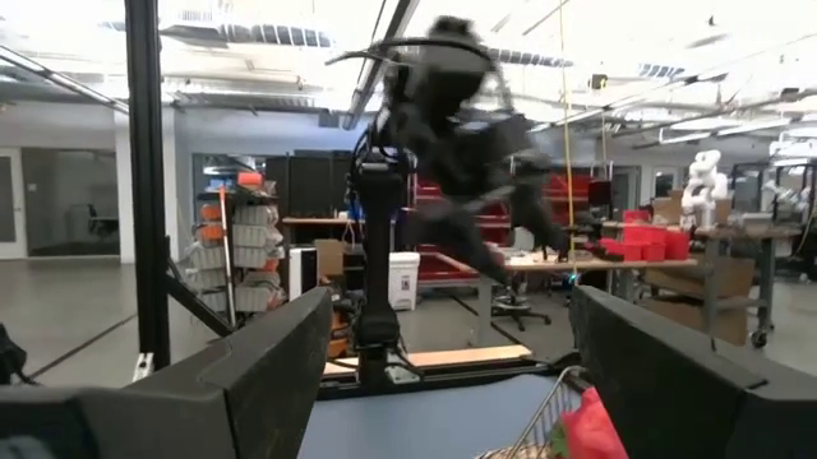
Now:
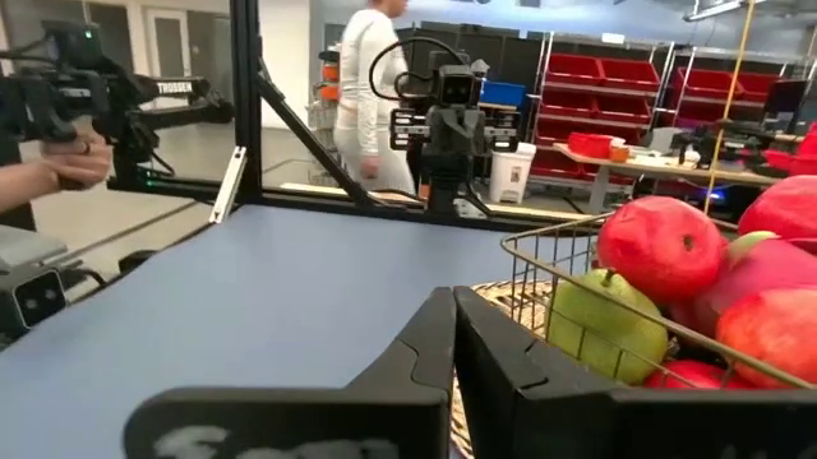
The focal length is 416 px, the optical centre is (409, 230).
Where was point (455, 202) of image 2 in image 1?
[386, 369]
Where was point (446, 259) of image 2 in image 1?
[399, 451]
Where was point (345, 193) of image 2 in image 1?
hidden
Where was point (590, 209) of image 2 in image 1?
[480, 306]
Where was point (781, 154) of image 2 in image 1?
[613, 242]
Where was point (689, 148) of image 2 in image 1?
[548, 246]
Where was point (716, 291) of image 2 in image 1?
out of view
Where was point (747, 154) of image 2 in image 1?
[591, 246]
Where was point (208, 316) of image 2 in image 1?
out of view
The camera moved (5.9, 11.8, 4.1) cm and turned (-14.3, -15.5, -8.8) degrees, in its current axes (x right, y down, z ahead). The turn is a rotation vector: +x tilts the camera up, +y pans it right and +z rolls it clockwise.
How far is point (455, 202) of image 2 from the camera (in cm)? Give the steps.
Match in image 1: (386, 369)
Lens distortion: small
With the camera's turn undone = (386, 369) rotated by (14.3, 15.5, 8.8) degrees = (486, 265)
Parallax in y = 265 − 202 = 63 px
Pixels from centre = 265 − 230 = 35 px
Depth = (focal length × move down − pixels from centre × move ahead) / parallax = (416 × 11.8 − 35 × 4.1) / 63 = (4908.8 − 143.5) / 63 = 4765.3 / 63 = 75.6 cm
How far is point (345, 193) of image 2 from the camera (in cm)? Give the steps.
Match in image 1: hidden, so can't triangulate
Estimated depth ≈ 70.9 cm
